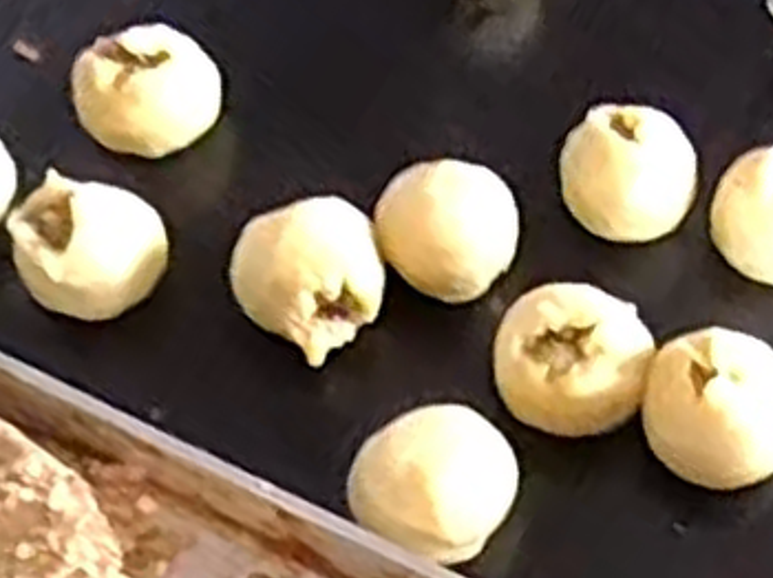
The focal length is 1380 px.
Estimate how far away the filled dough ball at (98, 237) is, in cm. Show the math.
Opposite edges: (10, 246), (170, 246)
Physical size: about 8.6 cm
Apparent size = 170 - 10 = 160 px
Depth = focal length * physical size / apparent size = 1380 * 8.6 / 160 = 74.2 cm
